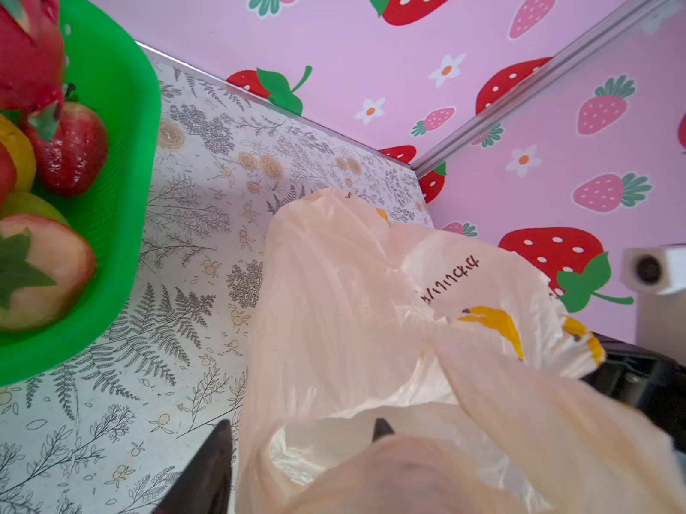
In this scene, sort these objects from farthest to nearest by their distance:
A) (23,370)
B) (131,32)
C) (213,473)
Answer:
(131,32), (23,370), (213,473)

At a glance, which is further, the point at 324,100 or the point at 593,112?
the point at 593,112

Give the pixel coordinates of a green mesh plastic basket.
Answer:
(122, 201)

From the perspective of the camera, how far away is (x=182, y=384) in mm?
242

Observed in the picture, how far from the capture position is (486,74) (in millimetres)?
635

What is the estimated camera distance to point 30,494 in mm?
155

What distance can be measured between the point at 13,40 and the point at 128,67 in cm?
8.2

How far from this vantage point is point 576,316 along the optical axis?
24.35 inches

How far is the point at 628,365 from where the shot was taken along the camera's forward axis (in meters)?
0.228

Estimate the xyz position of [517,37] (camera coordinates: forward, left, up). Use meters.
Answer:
(0.577, -0.302, 0.363)

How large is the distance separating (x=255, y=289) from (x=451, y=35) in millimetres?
514

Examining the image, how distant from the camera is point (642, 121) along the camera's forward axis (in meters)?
0.585

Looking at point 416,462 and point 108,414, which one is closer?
point 416,462

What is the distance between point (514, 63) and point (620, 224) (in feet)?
1.119

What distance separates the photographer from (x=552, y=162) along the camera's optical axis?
663 millimetres

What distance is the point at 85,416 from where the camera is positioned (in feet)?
0.617

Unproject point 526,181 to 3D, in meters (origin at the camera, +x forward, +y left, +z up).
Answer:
(0.691, -0.389, 0.150)

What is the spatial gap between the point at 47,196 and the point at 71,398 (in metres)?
0.154
